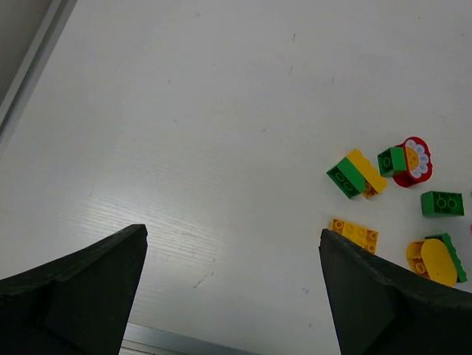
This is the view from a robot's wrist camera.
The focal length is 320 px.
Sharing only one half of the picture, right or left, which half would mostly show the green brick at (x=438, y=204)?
right
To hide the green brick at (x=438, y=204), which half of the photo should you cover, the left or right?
right
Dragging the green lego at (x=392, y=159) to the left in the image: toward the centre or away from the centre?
toward the centre
